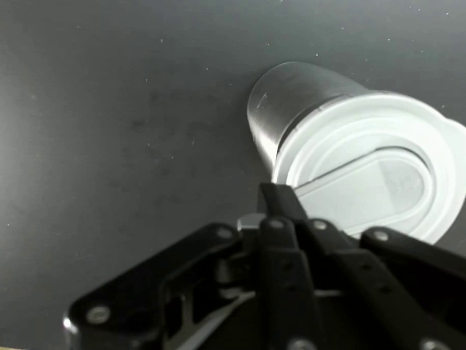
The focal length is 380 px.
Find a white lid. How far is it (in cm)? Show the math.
Pixel: (379, 159)
Edges: (294, 128), (463, 202)
Span in pixels = √((463 − 294)² + (202 − 128)²) = 184 px
Actual span ≈ 8.3 cm
Depth = focal length × actual span ÷ span in pixels = 380 × 8.3 ÷ 184 = 17.1 cm
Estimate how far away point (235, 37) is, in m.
0.388
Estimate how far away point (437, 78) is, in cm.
39.1
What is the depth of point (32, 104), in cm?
42.2
